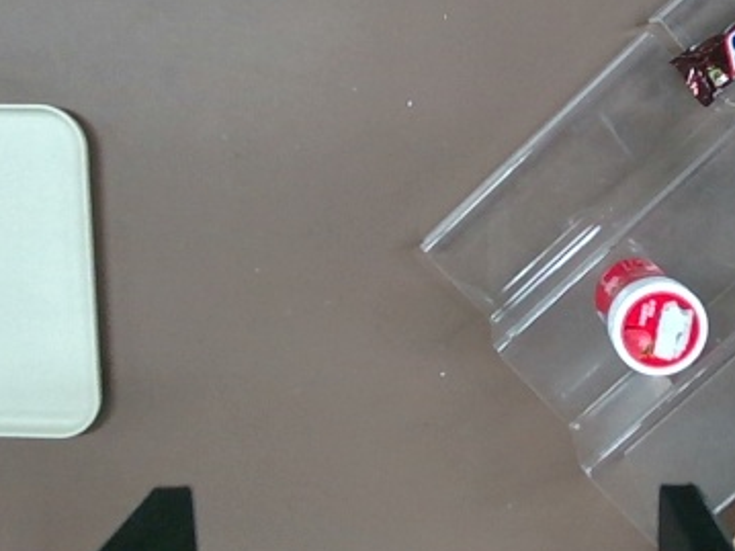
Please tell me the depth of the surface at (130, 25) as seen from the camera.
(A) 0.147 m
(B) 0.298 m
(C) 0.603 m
(C) 0.603 m
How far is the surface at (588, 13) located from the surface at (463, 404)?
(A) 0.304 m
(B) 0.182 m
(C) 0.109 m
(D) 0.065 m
(A) 0.304 m
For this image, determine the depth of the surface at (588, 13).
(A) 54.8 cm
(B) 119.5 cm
(A) 54.8 cm
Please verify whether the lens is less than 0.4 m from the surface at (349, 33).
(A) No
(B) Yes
(A) No
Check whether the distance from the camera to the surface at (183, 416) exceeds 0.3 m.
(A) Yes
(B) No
(A) Yes
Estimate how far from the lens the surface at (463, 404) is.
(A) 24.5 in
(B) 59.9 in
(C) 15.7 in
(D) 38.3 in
(A) 24.5 in
